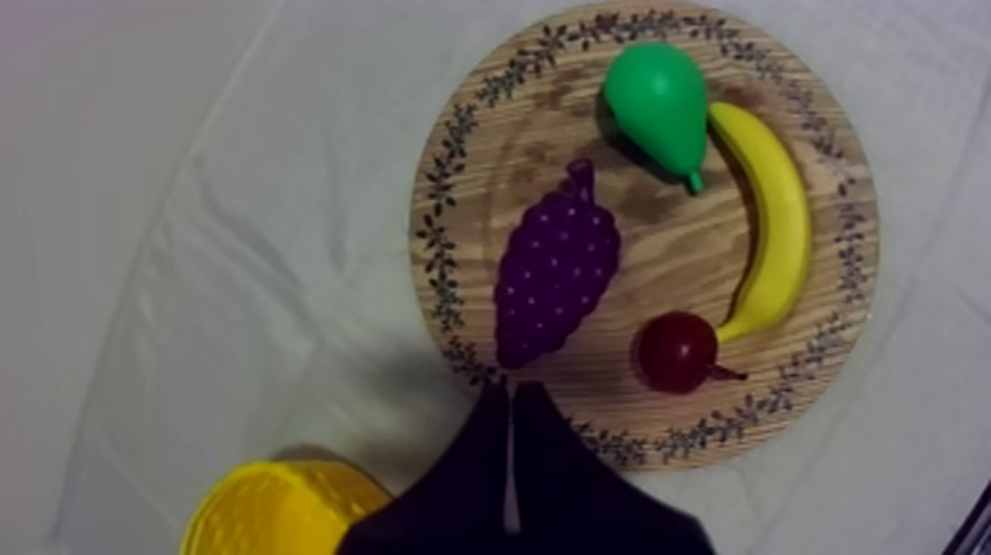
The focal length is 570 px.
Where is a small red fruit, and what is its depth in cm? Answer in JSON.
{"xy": [674, 353], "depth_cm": 32.5}
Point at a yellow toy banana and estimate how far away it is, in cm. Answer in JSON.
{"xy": [774, 222], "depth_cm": 32.1}
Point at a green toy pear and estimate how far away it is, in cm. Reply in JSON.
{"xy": [658, 98], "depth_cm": 31.5}
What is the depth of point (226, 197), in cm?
45.6
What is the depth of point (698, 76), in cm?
31.8
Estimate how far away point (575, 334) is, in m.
0.383
